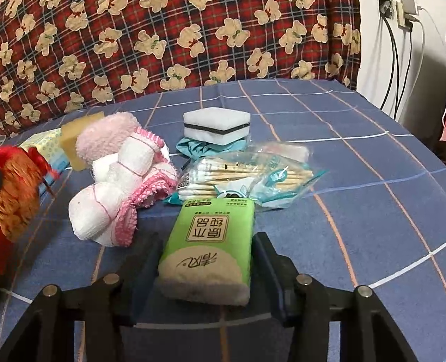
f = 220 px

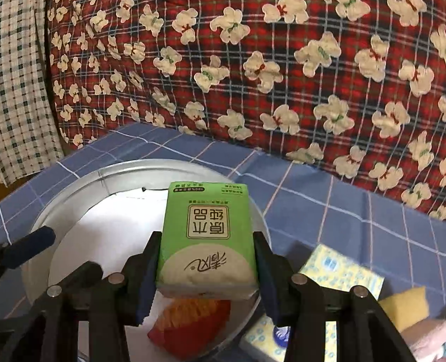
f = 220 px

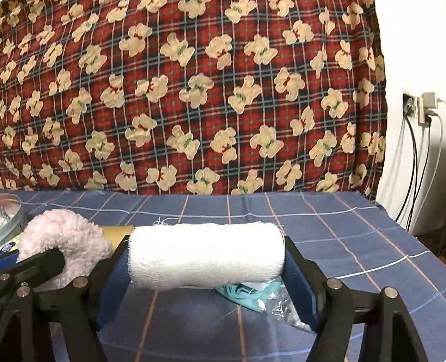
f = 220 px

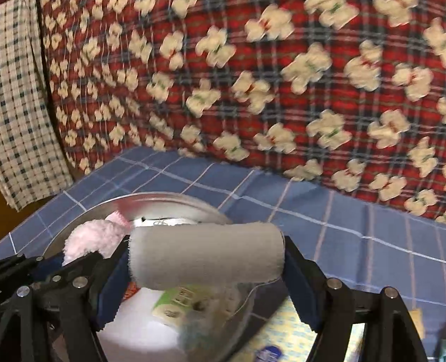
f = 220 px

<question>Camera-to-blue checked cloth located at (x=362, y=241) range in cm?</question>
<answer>28.7</answer>
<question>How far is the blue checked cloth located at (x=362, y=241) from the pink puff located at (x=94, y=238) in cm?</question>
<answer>36.0</answer>
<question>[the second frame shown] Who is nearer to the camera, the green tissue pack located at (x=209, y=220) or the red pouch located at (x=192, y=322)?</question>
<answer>green tissue pack</answer>
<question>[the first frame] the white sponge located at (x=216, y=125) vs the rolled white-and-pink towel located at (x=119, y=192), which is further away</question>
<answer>white sponge</answer>
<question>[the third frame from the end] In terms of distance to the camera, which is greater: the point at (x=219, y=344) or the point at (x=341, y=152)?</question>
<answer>point at (x=341, y=152)</answer>
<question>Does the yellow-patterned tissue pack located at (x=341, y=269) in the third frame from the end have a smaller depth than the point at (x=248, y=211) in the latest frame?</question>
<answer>yes</answer>
